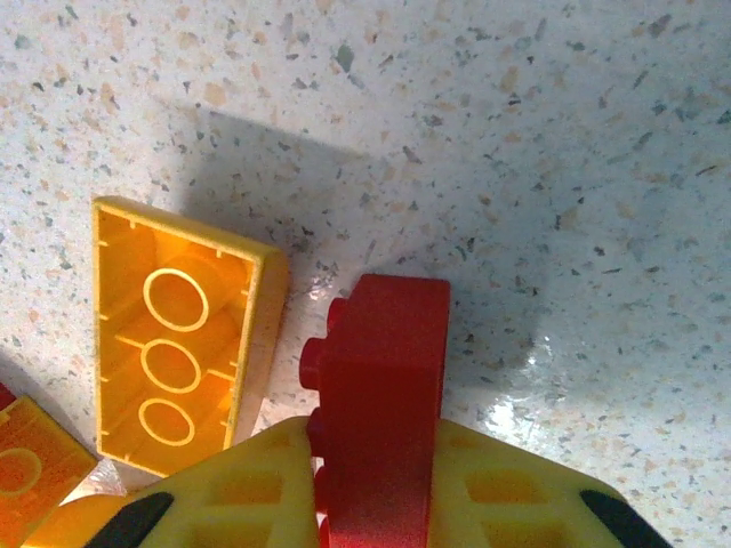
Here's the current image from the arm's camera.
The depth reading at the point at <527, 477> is 68 millimetres.
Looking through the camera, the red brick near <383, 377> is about 69 millimetres away.
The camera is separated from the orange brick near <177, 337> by 88 millimetres.
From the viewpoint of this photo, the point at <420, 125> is 82 millimetres away.
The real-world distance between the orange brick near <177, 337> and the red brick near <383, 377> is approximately 44 millimetres.
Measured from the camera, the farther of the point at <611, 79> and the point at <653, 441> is the point at <653, 441>.
